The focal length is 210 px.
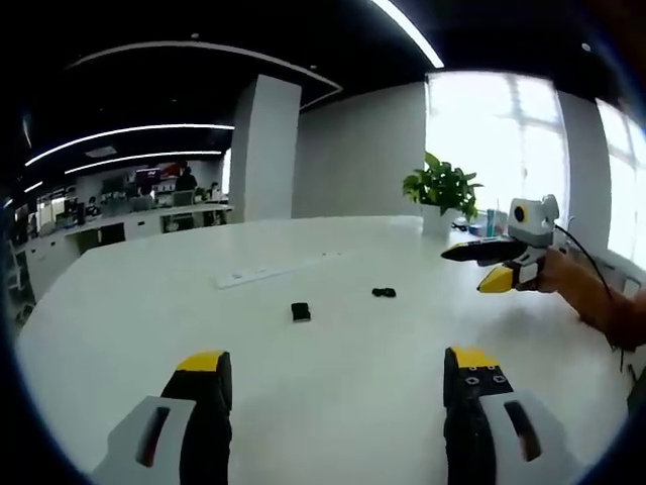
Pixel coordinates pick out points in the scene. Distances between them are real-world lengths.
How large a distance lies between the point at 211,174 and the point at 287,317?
5.940 metres

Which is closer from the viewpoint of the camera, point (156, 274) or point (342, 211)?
point (156, 274)

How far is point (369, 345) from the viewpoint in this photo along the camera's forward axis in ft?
0.589

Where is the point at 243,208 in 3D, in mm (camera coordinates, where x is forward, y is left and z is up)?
(2239, 1002, 499)

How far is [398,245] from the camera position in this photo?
56.3 centimetres

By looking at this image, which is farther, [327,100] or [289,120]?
[327,100]

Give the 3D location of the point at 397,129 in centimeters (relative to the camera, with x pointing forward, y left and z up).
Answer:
(227.6, -81.5, 154.1)

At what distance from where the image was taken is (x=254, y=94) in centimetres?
199.7

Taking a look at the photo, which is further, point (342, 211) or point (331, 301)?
point (342, 211)

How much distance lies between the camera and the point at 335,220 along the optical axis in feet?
3.122

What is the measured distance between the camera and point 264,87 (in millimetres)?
2056

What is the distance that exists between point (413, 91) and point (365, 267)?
2.815 meters

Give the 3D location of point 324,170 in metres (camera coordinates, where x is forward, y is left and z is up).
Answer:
(3.250, 0.124, 1.321)

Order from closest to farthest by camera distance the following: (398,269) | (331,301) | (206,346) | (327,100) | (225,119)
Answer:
(206,346)
(331,301)
(398,269)
(327,100)
(225,119)

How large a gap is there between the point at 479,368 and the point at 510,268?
0.561 ft

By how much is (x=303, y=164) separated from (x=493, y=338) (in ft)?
12.802

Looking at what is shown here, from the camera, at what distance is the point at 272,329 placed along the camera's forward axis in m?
0.193

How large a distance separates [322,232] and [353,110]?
2920 millimetres

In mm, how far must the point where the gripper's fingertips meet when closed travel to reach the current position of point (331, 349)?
59

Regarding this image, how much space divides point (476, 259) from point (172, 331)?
1.249 ft

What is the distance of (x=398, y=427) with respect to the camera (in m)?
0.093

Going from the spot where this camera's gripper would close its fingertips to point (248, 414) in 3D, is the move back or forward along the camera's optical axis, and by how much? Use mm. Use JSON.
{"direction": "back", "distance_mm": 26}

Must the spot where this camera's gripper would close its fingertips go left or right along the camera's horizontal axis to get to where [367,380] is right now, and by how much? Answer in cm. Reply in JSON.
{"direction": "right", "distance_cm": 2.9}

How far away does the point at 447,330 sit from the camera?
0.639ft

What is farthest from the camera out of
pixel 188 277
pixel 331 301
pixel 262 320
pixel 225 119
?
pixel 225 119

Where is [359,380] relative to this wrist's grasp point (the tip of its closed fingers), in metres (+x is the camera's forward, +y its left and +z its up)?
(0.013, -0.023, -0.044)

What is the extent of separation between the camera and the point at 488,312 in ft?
0.737
